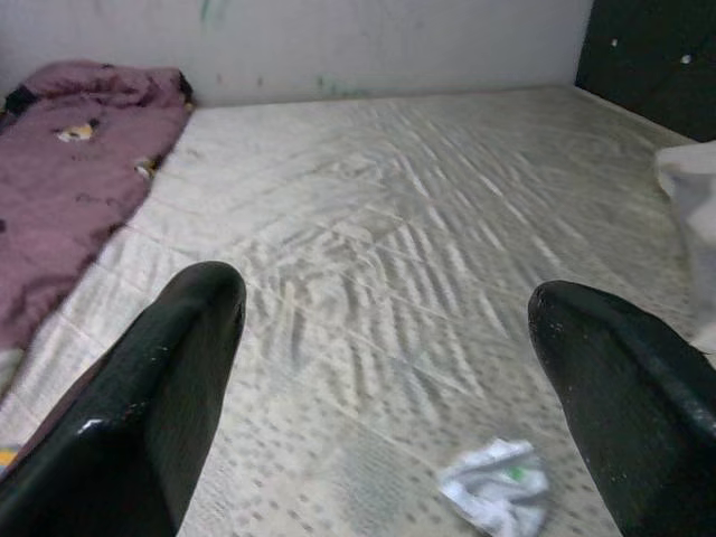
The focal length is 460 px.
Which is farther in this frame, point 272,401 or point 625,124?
point 625,124

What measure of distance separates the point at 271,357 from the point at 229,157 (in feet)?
2.165

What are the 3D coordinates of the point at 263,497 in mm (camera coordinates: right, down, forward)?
(-88, 207, 414)

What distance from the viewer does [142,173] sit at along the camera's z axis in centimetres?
95.1

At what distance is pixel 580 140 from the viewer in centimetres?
111.6

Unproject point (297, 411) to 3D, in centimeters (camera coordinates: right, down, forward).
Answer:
(-6.7, 15.1, 48.8)

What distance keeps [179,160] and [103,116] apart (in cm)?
33.9

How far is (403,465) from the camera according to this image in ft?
1.421

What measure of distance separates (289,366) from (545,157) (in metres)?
0.803

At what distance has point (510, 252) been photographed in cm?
72.2

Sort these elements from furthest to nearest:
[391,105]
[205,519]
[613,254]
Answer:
[391,105], [613,254], [205,519]

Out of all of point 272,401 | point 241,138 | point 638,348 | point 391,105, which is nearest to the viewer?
point 638,348

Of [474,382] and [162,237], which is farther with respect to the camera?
[162,237]

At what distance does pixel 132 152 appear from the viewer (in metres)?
1.018

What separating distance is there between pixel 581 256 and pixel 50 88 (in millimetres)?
1394

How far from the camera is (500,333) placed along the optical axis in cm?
57.1

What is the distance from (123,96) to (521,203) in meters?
1.106

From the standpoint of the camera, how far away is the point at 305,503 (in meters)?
0.407

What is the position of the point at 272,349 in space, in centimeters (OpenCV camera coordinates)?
(-10.8, 9.8, 56.1)

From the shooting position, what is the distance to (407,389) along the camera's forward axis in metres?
0.505

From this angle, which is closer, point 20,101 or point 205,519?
point 205,519

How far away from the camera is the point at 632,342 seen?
0.226ft

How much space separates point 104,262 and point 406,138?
0.741 meters
